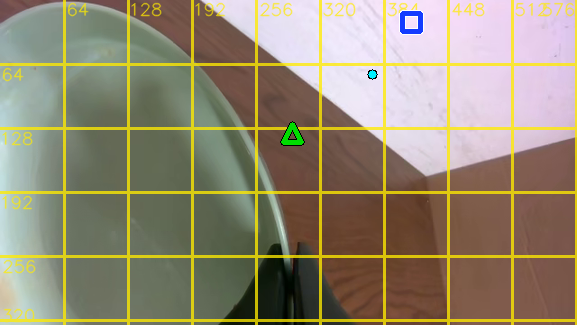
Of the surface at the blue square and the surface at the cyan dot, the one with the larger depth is the surface at the cyan dot.
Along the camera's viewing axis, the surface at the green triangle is 45cm out.
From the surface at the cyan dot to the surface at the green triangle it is 17cm.
